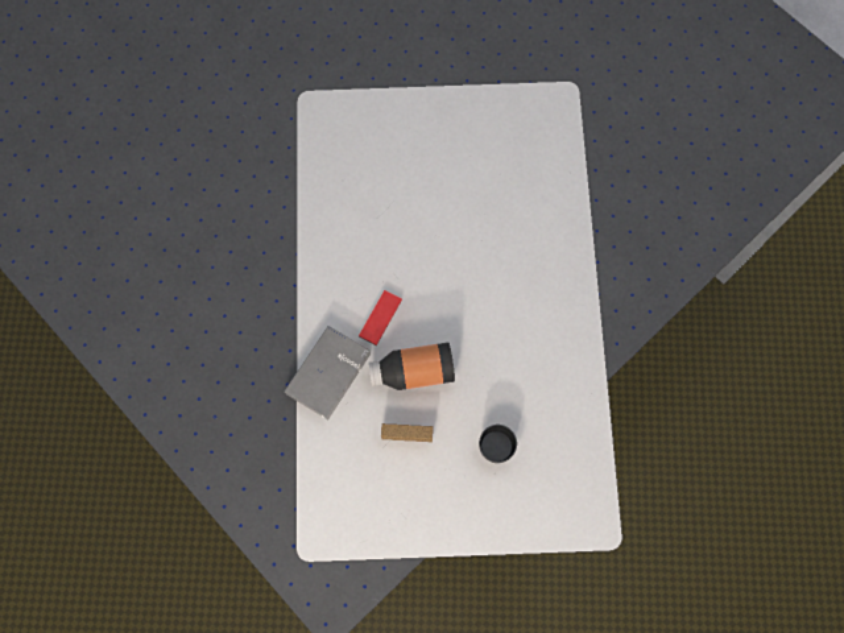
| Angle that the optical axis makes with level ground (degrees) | 74 |
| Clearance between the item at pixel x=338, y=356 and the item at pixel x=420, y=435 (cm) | 6.2 |
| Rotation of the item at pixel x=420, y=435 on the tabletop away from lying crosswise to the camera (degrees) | 3 |
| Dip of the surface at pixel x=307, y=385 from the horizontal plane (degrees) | 0 |
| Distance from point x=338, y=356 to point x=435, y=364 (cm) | 12.6 |
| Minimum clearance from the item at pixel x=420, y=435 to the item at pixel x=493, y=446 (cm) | 5.6 |
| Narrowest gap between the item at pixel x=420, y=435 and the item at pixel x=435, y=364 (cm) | 4.2 |
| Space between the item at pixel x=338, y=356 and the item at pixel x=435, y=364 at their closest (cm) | 0.8 |
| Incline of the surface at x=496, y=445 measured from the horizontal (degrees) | 0 |
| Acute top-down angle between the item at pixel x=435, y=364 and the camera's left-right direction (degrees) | 9 |
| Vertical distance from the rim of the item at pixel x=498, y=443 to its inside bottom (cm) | 2.7 |
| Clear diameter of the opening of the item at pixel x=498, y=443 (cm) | 4.3 |
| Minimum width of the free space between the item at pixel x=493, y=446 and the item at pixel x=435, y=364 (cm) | 6.9 |
